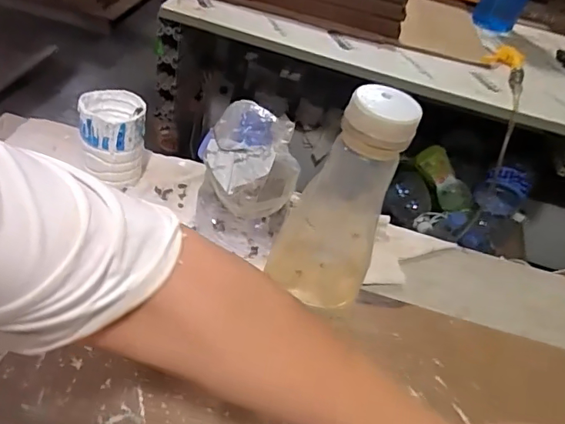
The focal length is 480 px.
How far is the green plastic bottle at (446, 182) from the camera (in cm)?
109.5
